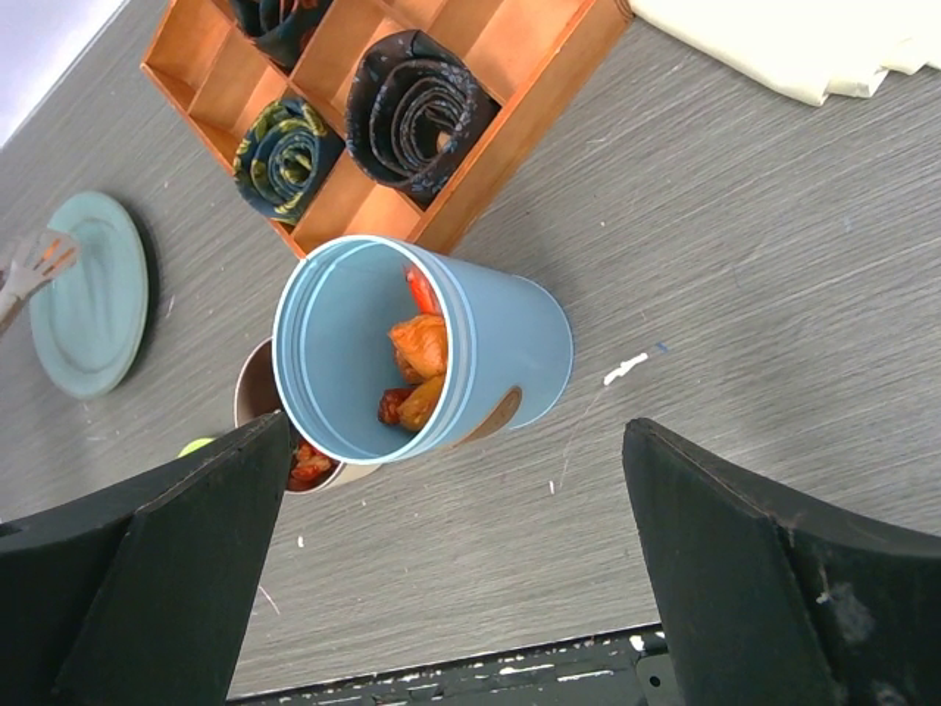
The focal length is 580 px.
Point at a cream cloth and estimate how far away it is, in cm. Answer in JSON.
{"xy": [812, 50], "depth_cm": 29.1}
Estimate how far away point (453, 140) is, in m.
0.338
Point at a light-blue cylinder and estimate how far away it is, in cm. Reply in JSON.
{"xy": [347, 294], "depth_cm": 30.9}
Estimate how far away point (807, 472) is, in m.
0.311
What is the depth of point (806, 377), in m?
0.311
